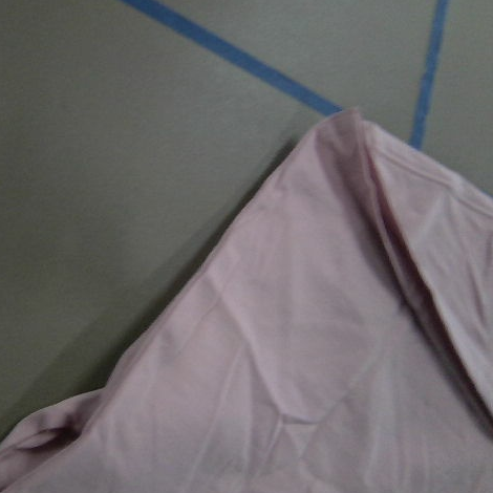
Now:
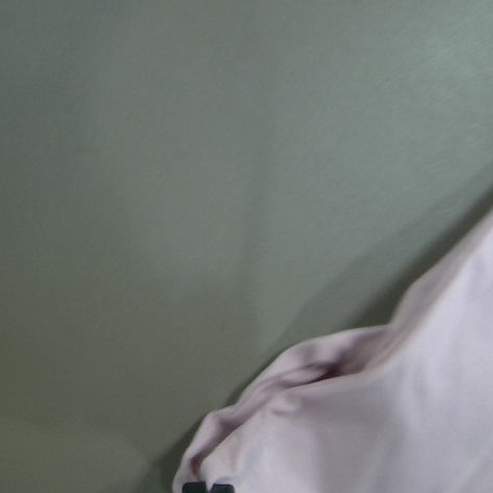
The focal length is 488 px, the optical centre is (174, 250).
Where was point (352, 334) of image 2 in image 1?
[77, 399]
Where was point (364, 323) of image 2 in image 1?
[87, 388]
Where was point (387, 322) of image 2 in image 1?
[103, 386]
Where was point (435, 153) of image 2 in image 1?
[142, 238]
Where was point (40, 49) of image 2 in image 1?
out of view
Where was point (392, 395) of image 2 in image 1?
[104, 451]
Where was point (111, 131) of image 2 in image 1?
out of view
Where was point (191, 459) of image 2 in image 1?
out of view
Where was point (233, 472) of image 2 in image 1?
out of view
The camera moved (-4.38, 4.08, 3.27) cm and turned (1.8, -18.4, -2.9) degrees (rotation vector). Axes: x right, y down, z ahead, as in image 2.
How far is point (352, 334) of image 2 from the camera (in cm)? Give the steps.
In image 1: (77, 399)
Lens distortion: small
Corrected for the turn = (77, 399) rotated by (-1.8, 18.4, 2.9) degrees = (227, 413)
Parallax in x = 227 - 352 = -125 px
Pixels from centre = 227 - 174 = 53 px
Depth = (focal length * move right - pixels from centre * move ahead) / parallax = (488 * (-4.38) - 53 * 3.27) / (-125) = (-2137.44 - 173.31) / (-125) = -2310.75 / (-125) = 18.5 cm
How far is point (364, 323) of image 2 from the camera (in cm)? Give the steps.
In image 1: (87, 388)
Lens distortion: small
Corrected for the turn = (87, 388) rotated by (-1.8, 18.4, 2.9) degrees = (238, 403)
Parallax in x = 238 - 364 = -126 px
Pixels from centre = 238 - 174 = 64 px
Depth = (focal length * move right - pixels from centre * move ahead) / parallax = (488 * (-4.38) - 64 * 3.27) / (-126) = (-2137.44 - 209.28) / (-126) = -2346.72 / (-126) = 18.6 cm
